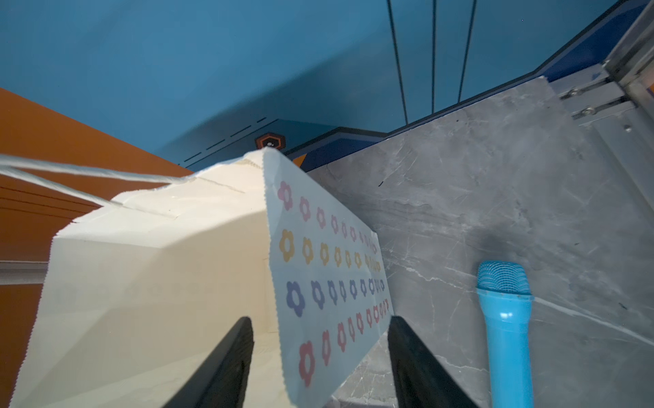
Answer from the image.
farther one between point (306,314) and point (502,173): point (502,173)
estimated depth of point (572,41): 10.9 inches
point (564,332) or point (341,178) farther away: point (341,178)
